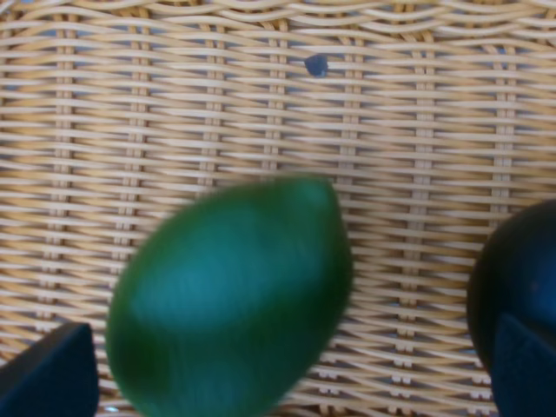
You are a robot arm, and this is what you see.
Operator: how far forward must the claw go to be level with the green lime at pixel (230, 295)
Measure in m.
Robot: 0.009 meters
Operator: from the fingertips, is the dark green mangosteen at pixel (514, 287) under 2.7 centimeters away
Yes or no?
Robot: No
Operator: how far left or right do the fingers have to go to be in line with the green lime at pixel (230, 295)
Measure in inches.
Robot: Left by 0.6 inches
